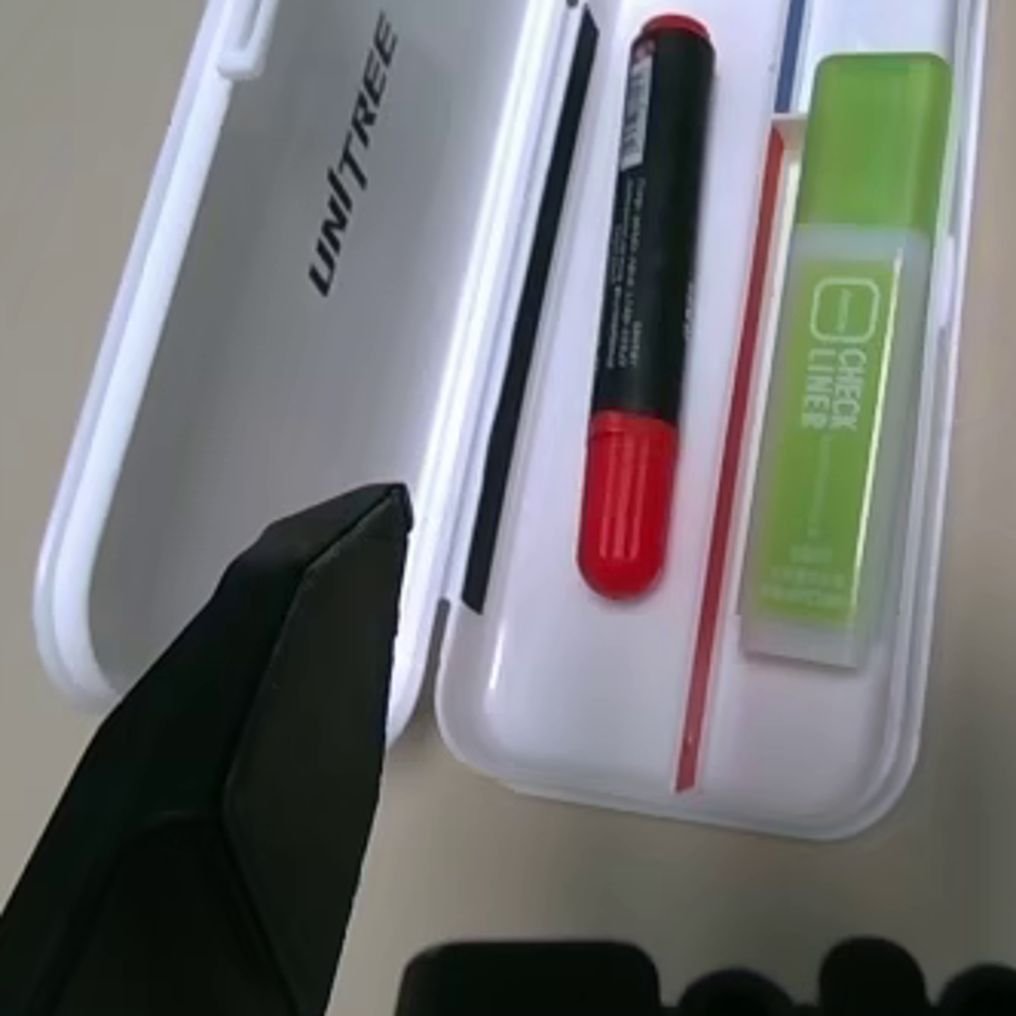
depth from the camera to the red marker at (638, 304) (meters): 0.237
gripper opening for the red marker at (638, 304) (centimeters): 1.7
